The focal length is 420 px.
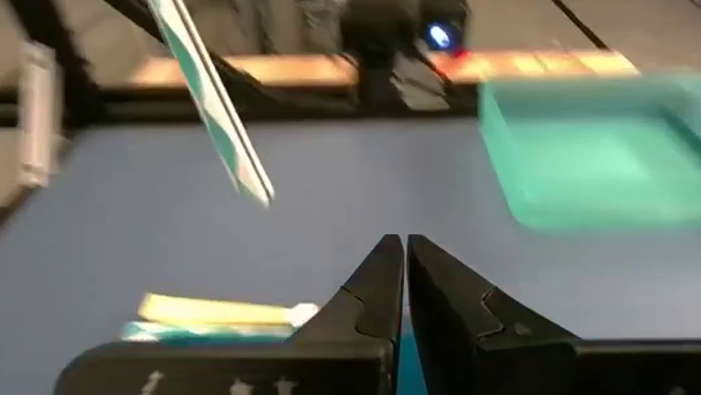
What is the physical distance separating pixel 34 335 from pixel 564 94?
56.6 centimetres

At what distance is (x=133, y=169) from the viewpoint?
47.2 cm

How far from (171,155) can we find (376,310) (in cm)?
47.6

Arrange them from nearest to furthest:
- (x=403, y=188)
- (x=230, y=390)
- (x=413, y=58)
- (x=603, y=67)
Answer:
(x=230, y=390) → (x=403, y=188) → (x=413, y=58) → (x=603, y=67)

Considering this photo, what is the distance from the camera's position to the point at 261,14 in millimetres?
1529

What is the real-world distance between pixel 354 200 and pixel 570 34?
2.945 m

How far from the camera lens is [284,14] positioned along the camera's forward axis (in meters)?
2.274

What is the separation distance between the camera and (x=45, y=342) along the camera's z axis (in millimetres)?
324

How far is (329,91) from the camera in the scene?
0.551m

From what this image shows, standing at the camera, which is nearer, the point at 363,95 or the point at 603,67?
the point at 363,95

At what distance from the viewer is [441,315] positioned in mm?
75

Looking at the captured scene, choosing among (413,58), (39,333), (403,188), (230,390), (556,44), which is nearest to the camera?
(230,390)

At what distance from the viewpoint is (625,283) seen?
33.6 cm

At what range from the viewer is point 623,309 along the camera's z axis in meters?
0.318

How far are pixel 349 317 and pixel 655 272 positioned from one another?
38.2 centimetres

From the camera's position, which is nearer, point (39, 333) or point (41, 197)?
point (39, 333)

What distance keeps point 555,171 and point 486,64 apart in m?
0.254

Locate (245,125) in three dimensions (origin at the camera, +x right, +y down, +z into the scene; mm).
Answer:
(-131, -91, 529)

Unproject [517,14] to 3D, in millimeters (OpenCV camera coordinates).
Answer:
(1251, -1363, 3008)

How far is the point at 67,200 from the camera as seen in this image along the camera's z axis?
439mm

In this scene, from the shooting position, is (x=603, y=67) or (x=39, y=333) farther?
(x=603, y=67)

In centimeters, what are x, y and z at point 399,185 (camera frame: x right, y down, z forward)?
(5.2, -1.2, 43.5)

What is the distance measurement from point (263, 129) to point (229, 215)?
148 millimetres
